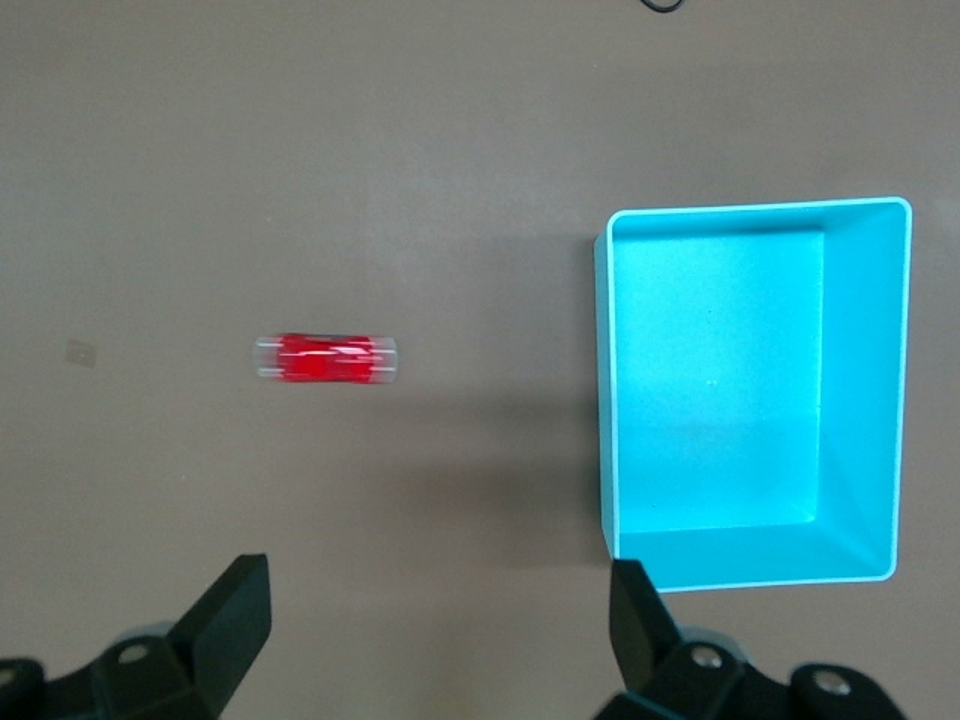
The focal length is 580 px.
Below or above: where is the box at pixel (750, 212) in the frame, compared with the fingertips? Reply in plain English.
In the frame, the box at pixel (750, 212) is above the fingertips.

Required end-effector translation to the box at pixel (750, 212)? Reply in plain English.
Relative to the jaws and in their own frame, the box is 23.0 centimeters right, 14.5 centimeters up and 32.0 centimeters forward.

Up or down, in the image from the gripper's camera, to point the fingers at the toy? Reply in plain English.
In the camera picture, the vertical way to aim at the toy is up.

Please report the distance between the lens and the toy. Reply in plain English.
The toy sits 56.5 centimeters from the camera.

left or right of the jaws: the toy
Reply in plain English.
To line up with the toy, the gripper must shift left.

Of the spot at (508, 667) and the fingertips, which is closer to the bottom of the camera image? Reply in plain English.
The spot at (508, 667) is closer to the bottom edge than the fingertips.

